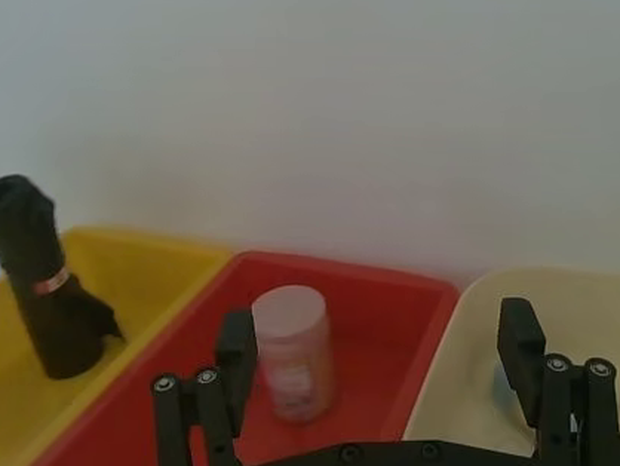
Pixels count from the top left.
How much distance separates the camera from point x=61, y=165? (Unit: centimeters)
55.4
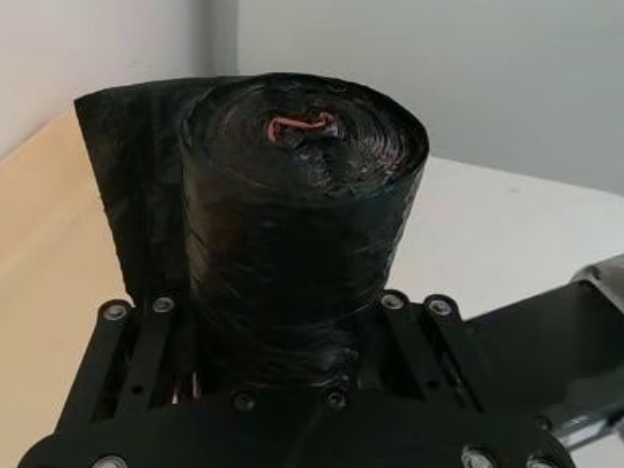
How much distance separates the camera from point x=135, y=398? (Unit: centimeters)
13.6
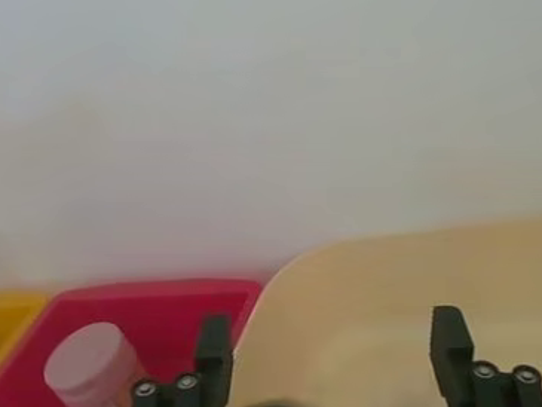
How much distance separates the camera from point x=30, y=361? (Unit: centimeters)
41.4
